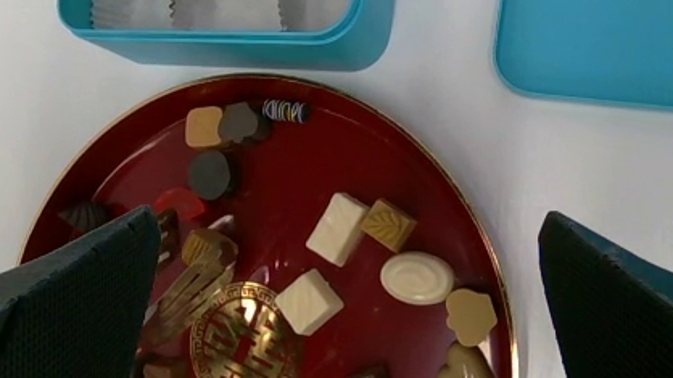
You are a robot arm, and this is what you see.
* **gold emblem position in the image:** column 242, row 348
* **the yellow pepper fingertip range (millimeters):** not in this picture
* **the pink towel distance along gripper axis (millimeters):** not found
